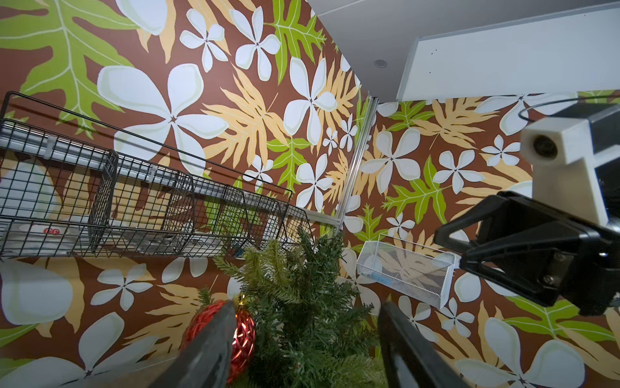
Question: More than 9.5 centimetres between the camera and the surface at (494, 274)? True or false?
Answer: true

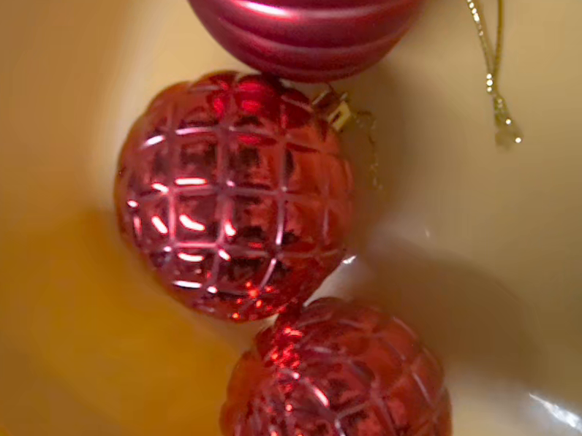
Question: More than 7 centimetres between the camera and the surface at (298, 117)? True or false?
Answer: true

